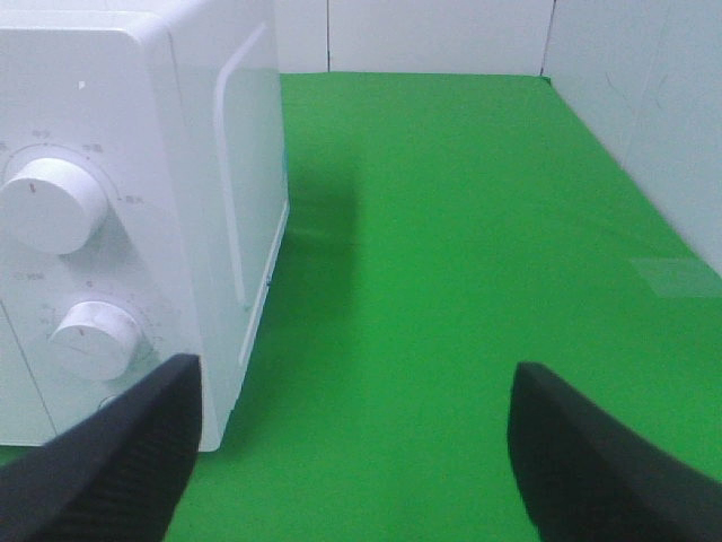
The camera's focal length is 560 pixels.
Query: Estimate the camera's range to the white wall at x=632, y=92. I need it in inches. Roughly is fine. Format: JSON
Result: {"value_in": 26}
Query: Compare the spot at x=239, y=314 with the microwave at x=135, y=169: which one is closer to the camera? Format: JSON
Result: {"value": "microwave at x=135, y=169"}
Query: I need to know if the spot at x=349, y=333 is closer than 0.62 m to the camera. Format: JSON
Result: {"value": true}
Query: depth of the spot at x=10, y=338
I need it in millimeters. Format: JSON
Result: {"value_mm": 288}
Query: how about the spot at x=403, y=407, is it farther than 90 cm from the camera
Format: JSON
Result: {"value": false}
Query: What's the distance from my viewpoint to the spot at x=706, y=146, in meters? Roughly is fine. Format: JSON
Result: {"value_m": 0.53}
